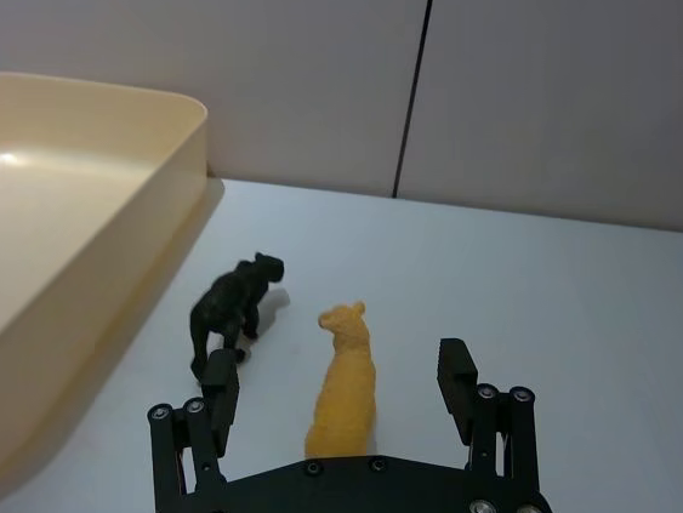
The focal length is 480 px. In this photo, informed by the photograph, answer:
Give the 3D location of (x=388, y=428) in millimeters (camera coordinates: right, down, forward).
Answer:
(27, 98, 271)

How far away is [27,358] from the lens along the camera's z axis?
209 millimetres

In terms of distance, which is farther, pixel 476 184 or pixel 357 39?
pixel 476 184

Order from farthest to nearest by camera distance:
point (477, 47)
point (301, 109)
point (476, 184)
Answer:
1. point (476, 184)
2. point (301, 109)
3. point (477, 47)

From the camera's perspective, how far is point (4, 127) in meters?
0.444

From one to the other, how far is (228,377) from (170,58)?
352 millimetres

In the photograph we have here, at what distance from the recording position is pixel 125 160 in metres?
0.456

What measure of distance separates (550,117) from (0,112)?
1.656ft

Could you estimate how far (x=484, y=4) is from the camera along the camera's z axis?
0.373 metres

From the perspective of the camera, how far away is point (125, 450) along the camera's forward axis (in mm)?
240

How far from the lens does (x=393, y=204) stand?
46.4cm

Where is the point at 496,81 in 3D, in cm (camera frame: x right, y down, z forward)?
(13.2, -14.9, 40.9)

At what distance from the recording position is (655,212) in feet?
1.566

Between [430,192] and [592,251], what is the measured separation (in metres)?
0.157

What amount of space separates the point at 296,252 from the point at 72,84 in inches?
10.25

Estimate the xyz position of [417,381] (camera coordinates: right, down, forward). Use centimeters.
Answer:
(4.7, 7.8, 29.9)

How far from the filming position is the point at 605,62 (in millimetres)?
390

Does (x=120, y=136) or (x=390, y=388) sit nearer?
(x=390, y=388)

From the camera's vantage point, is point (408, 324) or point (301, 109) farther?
point (301, 109)

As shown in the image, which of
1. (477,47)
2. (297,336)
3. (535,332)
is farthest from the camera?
(477,47)

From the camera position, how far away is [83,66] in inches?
16.70

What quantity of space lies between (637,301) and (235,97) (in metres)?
0.380

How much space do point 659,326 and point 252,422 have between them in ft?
1.005
